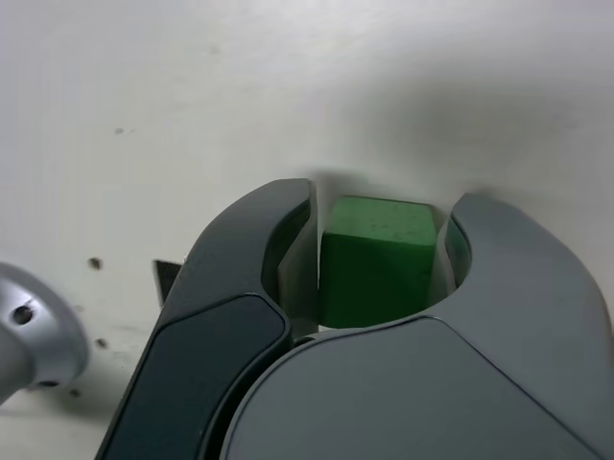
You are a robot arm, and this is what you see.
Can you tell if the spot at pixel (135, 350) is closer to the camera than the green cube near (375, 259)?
No.
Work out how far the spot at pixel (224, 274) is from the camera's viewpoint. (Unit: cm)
8.2 cm.
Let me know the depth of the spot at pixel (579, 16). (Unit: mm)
115 mm.
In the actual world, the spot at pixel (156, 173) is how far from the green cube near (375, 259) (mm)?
118 mm.
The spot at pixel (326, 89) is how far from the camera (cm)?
14.4 cm.
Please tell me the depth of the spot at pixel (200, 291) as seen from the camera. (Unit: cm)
7.8 cm.
